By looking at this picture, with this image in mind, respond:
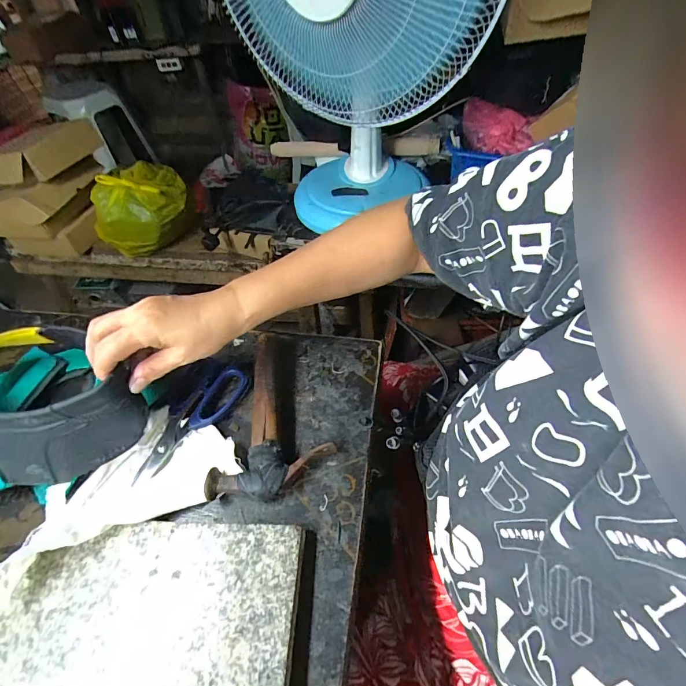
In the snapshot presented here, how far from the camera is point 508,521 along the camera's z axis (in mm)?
276

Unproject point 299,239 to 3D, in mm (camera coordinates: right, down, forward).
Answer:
(-86, -207, 739)

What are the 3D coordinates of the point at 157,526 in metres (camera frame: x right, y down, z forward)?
(-0.163, 0.160, 0.323)

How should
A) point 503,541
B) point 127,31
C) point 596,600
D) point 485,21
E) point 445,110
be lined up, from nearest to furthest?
point 596,600 → point 503,541 → point 485,21 → point 445,110 → point 127,31

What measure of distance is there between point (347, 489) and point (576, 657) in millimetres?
194

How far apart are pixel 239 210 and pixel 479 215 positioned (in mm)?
741

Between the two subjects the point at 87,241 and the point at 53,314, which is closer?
the point at 53,314

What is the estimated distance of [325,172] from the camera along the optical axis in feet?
2.586

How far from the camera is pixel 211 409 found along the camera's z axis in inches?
16.24

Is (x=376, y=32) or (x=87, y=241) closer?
(x=376, y=32)

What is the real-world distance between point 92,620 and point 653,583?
1.211 feet

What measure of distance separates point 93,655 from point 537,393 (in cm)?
36.8

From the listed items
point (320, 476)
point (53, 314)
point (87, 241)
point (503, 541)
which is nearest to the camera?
point (503, 541)

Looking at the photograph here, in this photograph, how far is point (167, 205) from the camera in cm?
97.4

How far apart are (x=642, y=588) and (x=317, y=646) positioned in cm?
22.3

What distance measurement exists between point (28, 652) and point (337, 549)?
0.238 meters

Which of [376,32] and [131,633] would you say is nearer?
[131,633]

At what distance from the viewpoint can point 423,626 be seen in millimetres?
400

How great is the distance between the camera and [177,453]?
14.87 inches

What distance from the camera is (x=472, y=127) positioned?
0.658 m

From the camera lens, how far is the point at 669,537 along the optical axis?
0.155 m

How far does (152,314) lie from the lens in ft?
1.023

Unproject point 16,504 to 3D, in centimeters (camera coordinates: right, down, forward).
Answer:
(-32.2, 15.9, 36.3)
